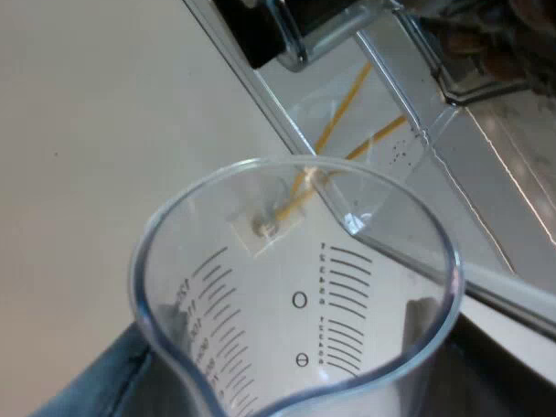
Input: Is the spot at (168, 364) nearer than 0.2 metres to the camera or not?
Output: yep
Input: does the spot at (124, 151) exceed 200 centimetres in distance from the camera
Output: nope
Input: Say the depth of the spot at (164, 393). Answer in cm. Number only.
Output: 9.4
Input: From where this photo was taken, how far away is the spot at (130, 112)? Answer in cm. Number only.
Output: 82.9
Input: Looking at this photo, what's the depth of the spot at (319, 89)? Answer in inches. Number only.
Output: 32.4
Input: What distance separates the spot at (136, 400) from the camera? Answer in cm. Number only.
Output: 8.1
